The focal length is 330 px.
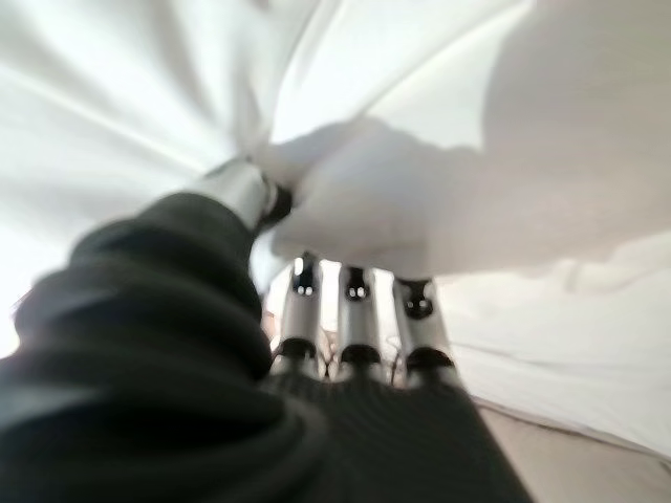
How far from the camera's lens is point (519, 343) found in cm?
46.8

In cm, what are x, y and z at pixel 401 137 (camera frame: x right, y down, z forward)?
(3.6, -3.8, 13.4)

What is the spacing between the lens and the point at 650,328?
0.34 meters

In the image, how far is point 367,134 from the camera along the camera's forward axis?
5.33 inches

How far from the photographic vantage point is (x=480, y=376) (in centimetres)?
62.9

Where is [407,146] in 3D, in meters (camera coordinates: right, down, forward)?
(0.039, -0.035, 0.135)

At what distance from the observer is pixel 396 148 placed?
135mm

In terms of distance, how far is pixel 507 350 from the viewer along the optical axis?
503 millimetres

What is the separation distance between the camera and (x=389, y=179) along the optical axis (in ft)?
0.45

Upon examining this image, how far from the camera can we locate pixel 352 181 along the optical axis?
0.14m

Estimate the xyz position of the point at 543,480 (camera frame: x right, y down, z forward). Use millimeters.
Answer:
(436, 472, 627)

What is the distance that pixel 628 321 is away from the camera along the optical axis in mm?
344
